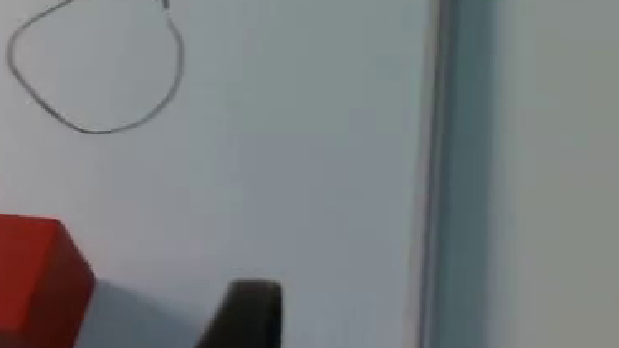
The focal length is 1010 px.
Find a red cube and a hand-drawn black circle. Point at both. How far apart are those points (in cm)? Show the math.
Red cube: at (4, 287), depth ~ 38.6 cm
Hand-drawn black circle: at (48, 108), depth ~ 51.5 cm
Difference across the image ~ 6.7 cm
Depth difference = 51.5 - 38.6 = 12.9 cm
Distance = sqrt(difference across the image**2 + depth difference**2) = sqrt(6.7**2 + 12.9**2) = 14.5 cm
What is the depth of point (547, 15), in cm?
52.2
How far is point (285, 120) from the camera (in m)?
0.493
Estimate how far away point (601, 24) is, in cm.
51.2
